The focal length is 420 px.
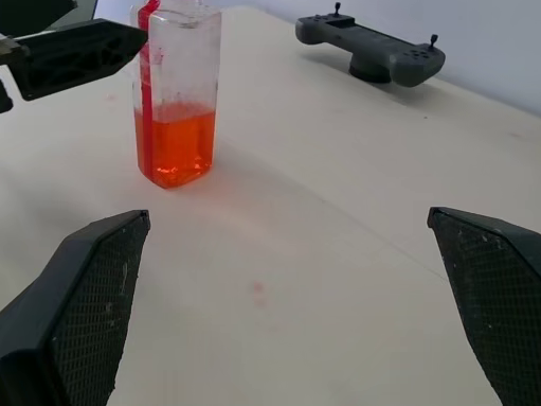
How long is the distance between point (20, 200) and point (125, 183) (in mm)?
73

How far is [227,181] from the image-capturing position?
0.341 metres

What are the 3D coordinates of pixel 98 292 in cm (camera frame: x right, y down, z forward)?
(-3.0, 1.5, 7.1)

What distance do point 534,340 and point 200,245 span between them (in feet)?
0.736

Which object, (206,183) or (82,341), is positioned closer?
(82,341)

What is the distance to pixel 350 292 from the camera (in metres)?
0.262

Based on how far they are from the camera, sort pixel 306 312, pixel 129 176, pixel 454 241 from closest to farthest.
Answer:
pixel 454 241
pixel 306 312
pixel 129 176

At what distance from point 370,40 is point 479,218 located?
51.7cm

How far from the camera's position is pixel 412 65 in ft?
1.614

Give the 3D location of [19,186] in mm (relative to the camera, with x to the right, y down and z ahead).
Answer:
(-183, -12, 293)

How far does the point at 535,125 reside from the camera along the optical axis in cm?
52.7

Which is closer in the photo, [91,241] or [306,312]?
[91,241]

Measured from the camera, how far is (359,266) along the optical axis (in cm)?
28.2

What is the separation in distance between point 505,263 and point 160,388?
16.6cm

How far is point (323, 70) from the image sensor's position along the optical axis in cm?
58.8

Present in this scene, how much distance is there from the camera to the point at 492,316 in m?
0.080

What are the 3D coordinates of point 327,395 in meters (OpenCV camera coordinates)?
(0.027, 0.092, 0.204)

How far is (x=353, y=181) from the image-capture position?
14.42 inches

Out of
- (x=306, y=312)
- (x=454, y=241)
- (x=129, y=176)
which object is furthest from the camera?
(x=129, y=176)

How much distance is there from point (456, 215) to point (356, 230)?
0.721 feet

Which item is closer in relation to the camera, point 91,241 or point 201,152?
point 91,241

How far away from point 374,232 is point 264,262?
9.3 centimetres

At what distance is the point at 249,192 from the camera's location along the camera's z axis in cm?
33.3
